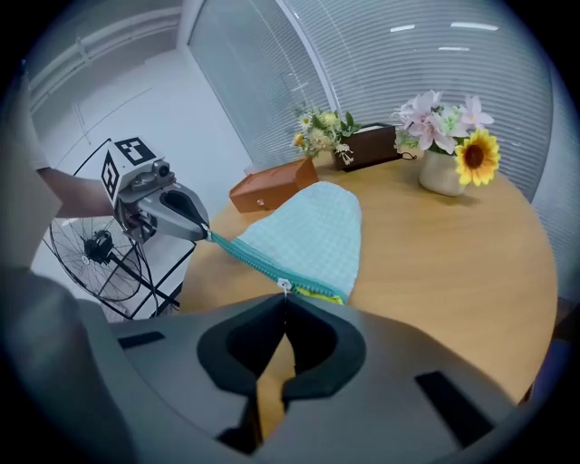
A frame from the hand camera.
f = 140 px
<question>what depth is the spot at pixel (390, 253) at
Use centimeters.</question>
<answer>16.3 cm</answer>
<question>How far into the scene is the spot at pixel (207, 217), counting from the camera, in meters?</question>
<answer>0.190 m</answer>
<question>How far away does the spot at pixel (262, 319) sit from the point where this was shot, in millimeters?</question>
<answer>77 mm</answer>
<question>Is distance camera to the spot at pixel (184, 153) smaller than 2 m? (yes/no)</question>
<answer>yes</answer>
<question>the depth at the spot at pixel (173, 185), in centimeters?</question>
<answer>18.3 cm</answer>
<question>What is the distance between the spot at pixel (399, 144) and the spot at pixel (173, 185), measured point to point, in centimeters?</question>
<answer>47.7 cm</answer>
